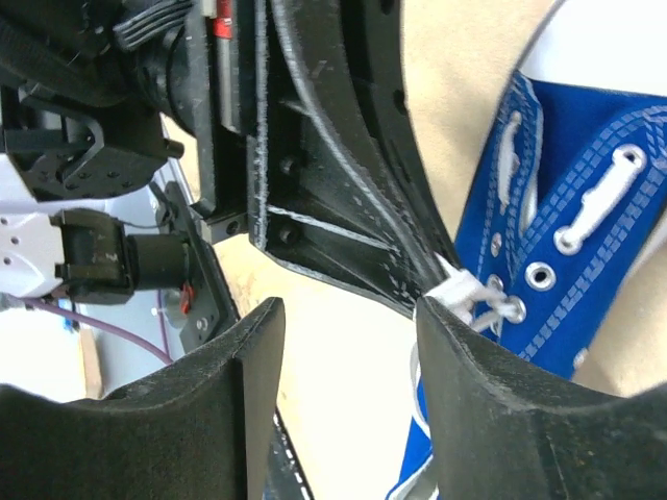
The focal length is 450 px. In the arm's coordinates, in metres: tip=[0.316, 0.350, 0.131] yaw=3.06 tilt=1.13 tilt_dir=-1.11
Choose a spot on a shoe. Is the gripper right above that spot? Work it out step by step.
Shoe: at (657, 221)
Going straight down, the gripper lands at: (388, 299)
Gap right in the picture: about 0.065 m
Gap up in the picture: about 0.028 m
Picture right, in the arm's axes = (cos(yaw), sin(yaw)) = (cos(3.06), sin(3.06)) = (-0.997, 0.082)
Picture up, in the arm's axes = (-sin(yaw), cos(yaw)) = (-0.082, -0.997)
Move = gap right * picture right + gap up * picture up = 0.065 * (-0.997, 0.082) + 0.028 * (-0.082, -0.997) = (-0.067, -0.023) m
Target = tip + move = (0.316, 0.350) + (-0.067, -0.023) = (0.249, 0.327) m
Length of the move = sqrt((-0.067)^2 + (-0.023)^2) = 0.071 m
Lined up (within 0.02 m)? 0.071 >= 0.02, so no
